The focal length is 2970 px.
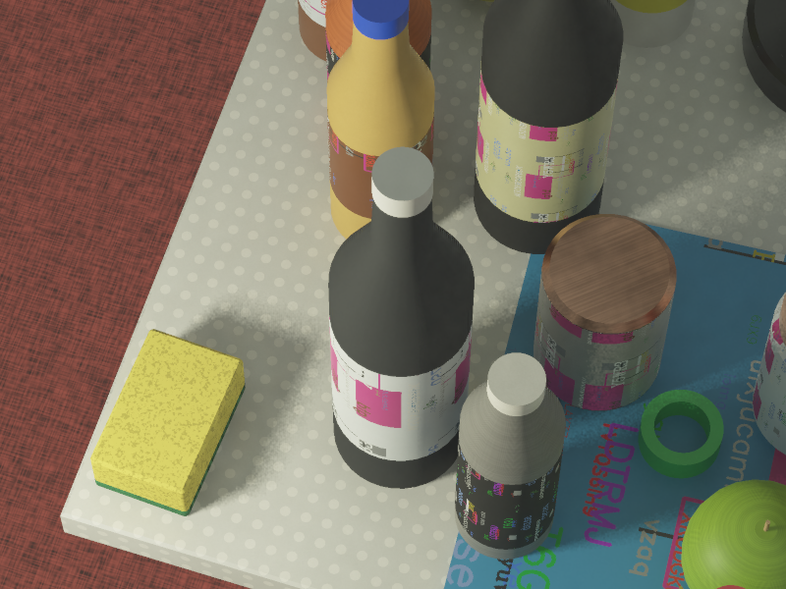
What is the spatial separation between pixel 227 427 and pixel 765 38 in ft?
1.317

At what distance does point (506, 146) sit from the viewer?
1.658m

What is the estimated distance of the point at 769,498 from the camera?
5.278 feet

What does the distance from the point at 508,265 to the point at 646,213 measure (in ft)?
0.296

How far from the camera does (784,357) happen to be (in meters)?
1.611

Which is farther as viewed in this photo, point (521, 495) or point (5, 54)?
point (5, 54)

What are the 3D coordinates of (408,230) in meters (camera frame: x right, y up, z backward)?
(0.007, 0.032, -1.461)

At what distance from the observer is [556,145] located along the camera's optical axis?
164.2 cm

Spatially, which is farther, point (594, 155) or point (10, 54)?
point (10, 54)

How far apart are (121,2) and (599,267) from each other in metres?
1.247

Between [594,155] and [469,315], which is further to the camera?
[594,155]

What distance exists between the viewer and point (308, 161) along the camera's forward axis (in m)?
1.788

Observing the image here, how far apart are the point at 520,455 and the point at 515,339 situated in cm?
19.0

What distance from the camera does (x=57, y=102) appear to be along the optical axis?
9.003ft

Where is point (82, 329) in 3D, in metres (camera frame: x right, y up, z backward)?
(-0.276, -0.031, -2.640)

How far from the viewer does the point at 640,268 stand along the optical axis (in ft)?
5.347

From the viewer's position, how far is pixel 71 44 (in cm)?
277.2
